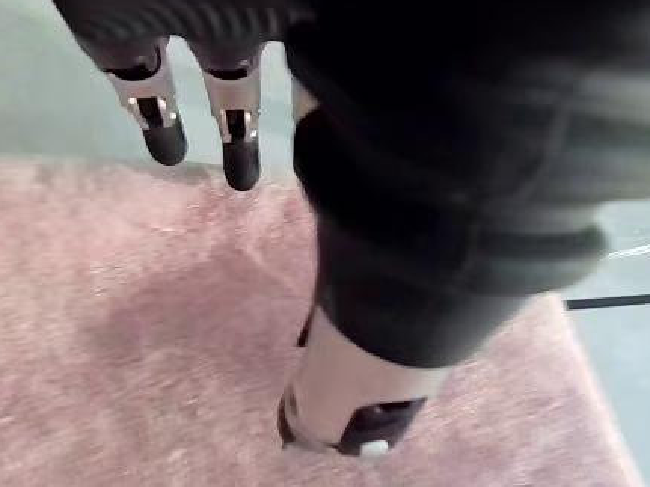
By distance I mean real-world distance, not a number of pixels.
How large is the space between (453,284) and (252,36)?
0.07m

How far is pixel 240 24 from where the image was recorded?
3.68 inches

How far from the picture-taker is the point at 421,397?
95 millimetres

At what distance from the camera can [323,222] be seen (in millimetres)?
70

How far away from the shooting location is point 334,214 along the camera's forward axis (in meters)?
0.07

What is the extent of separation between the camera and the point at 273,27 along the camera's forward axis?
8.3 centimetres

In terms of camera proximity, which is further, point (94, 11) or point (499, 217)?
point (94, 11)

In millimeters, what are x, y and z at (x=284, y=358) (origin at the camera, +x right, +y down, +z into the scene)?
(-16, 45, 177)

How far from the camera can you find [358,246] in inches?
2.63

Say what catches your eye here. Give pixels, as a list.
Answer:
- cloth (27, 389)

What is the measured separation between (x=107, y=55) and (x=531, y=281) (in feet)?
0.39

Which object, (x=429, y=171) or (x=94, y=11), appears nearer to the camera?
(x=429, y=171)

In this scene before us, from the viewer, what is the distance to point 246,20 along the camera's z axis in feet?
0.30

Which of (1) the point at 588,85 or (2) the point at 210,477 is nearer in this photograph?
(1) the point at 588,85

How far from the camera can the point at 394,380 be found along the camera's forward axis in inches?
3.40

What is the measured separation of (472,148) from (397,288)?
0.03 m

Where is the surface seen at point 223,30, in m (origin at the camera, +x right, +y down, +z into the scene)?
(-0.022, -0.046, 0.098)
